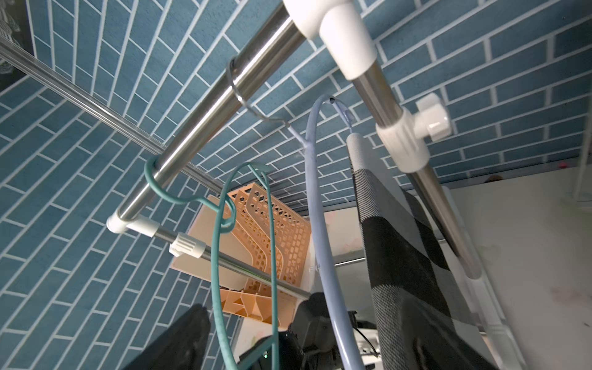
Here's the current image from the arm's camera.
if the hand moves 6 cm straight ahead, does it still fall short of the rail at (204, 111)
Yep
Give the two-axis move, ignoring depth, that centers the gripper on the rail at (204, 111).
8.5 cm to the left; 6.5 cm up
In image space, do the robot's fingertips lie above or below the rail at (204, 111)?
Below
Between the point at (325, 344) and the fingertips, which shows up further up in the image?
The fingertips
